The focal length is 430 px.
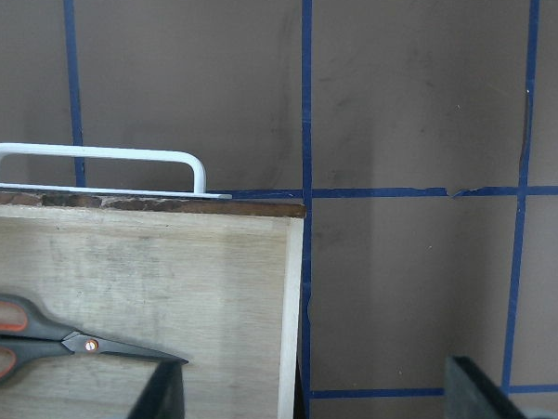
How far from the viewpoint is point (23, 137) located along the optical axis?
1.507 feet

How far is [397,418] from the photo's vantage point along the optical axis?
0.515 meters

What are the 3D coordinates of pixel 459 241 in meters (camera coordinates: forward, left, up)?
(0.482, -0.203, -0.036)

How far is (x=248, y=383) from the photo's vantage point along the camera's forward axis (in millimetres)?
371

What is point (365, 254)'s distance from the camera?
19.04 inches

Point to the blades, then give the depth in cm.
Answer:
(118, 347), 35.7 cm

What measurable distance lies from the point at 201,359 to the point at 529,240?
1.246 ft

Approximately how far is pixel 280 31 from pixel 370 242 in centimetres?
24.8

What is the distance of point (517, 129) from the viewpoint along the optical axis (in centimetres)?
46.3

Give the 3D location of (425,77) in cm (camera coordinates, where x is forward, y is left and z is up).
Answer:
(45.4, -15.6, 14.0)

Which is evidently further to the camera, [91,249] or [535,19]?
[535,19]

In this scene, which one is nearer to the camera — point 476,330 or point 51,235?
point 51,235

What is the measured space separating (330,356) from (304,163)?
22.7cm

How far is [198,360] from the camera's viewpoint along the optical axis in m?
0.368

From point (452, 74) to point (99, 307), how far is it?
414 millimetres

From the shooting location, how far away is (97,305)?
0.363m

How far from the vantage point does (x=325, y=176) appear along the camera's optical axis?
470mm
